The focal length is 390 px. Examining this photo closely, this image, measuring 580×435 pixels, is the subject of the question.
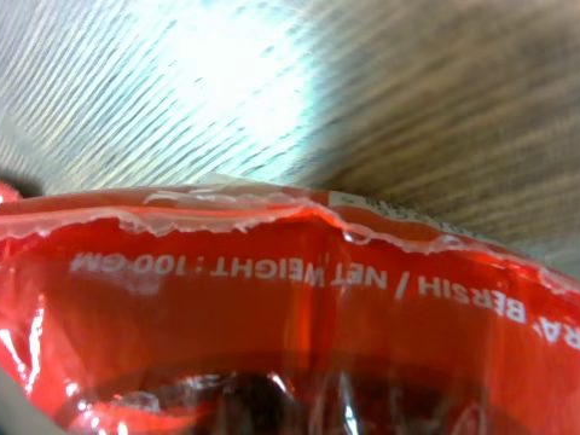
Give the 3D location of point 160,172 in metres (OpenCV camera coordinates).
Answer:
(-0.040, -0.014, 0.124)

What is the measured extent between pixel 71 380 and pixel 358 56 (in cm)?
8.0

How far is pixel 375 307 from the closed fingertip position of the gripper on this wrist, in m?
0.035

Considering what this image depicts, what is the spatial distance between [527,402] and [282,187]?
0.222ft

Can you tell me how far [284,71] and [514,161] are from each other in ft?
0.173

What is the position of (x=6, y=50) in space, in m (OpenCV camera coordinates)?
(-0.091, -0.054, 0.130)

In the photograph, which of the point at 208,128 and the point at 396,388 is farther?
the point at 208,128

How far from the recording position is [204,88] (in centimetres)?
10.1

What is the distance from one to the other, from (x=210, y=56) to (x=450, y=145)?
0.060 metres

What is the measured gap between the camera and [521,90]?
70 mm

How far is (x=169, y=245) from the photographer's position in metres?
0.072

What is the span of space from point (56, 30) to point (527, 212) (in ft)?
0.438

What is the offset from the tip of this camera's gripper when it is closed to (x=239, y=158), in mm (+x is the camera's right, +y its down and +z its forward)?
(-18, -50, 12)

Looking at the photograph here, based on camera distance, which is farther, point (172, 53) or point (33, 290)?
point (172, 53)

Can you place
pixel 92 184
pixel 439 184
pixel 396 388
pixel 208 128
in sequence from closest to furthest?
pixel 396 388 < pixel 439 184 < pixel 208 128 < pixel 92 184

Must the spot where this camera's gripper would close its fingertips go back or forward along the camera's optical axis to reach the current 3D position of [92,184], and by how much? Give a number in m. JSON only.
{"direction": "forward", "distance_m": 0.048}

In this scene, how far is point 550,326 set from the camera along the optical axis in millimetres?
70

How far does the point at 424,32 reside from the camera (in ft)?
0.238

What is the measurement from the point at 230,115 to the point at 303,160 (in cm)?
2.3

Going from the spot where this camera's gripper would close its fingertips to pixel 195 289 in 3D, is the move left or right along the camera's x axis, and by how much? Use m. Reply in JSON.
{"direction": "left", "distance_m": 0.021}

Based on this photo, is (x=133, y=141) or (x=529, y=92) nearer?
(x=529, y=92)

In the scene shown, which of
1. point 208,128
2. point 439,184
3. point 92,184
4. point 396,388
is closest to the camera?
point 396,388

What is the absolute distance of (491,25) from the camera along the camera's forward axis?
0.067 metres

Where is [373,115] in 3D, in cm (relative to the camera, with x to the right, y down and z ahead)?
(1.8, -2.2, 8.4)

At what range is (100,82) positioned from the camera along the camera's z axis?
11.7 cm

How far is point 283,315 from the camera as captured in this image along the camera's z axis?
0.066 m

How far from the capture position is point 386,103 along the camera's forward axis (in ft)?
0.270
